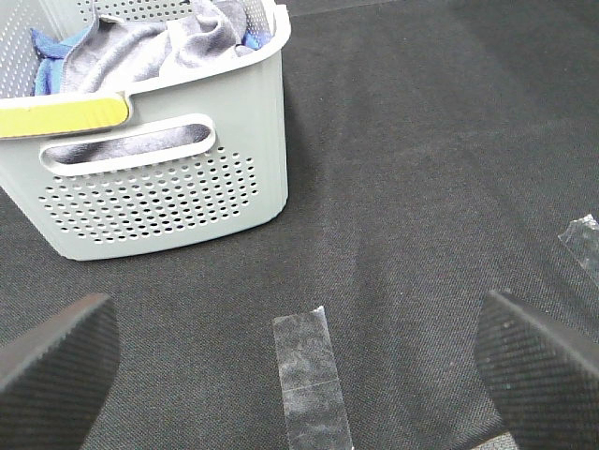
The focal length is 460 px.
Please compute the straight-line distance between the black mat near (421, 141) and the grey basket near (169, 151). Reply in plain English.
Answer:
Approximately 30.3 centimetres.
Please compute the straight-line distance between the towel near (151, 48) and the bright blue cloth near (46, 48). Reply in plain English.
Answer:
Approximately 11.6 centimetres.
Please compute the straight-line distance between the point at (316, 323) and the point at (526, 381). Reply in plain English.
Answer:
Approximately 30.1 centimetres.
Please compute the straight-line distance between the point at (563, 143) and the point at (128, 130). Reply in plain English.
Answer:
Approximately 45.9 centimetres.
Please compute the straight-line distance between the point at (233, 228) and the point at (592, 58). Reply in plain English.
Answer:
Approximately 53.5 centimetres.
